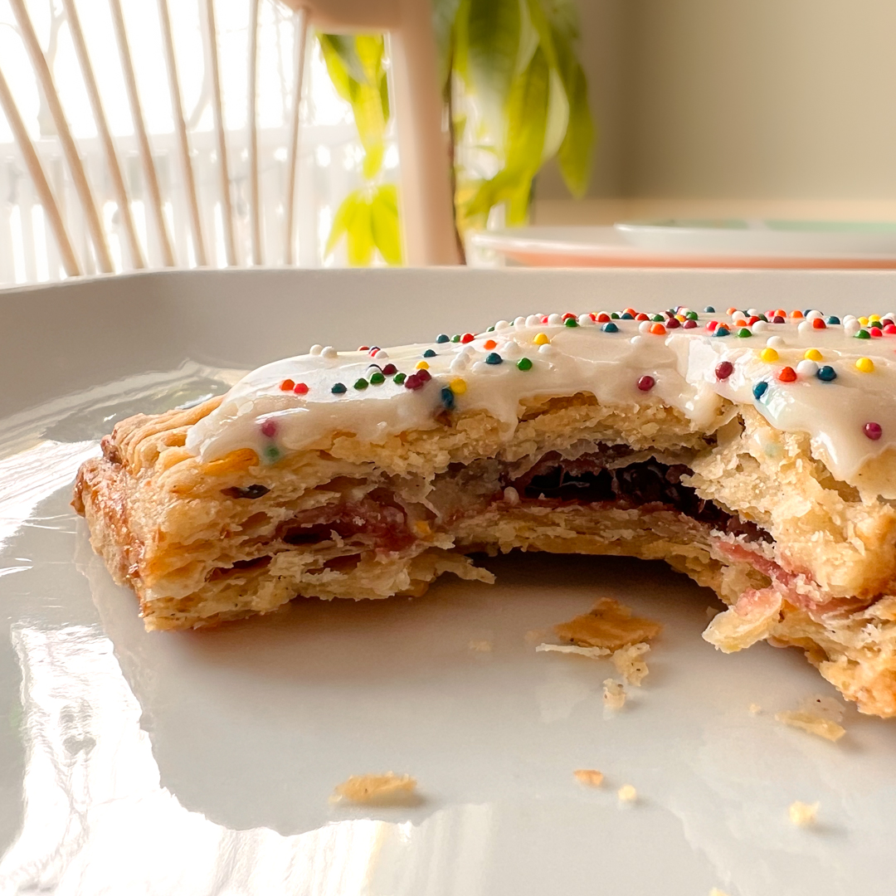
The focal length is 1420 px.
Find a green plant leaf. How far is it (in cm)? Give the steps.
Pixel: (577, 135)
Opposite edges: (577, 62), (577, 197)
Size in pixels = 197 - 62 = 135 px
Real size: about 9.0 cm
Distance from the camera = focal length * real size / size in pixels = 1420 * 9.0 / 135 = 94.7 cm
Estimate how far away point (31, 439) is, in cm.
54.7
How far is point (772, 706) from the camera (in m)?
0.42
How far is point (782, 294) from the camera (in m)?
0.62
